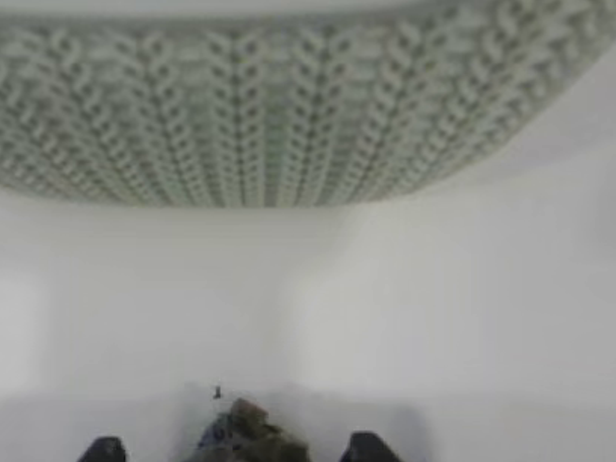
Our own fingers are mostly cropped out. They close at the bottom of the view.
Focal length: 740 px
[request] How far is the basket at (153, 86) from where the picture was taken?
a) 96 mm
b) 17 mm
c) 54 mm
d) 30 mm
[reply] a
[request] Estimate how far the basket at (153, 86) sits to the left or right of the gripper tips.
[reply] left by 9 mm
[request] Which direction along the image's vertical axis must the gripper shift to point at the basket at (153, 86)?
a) up
b) down
[reply] a
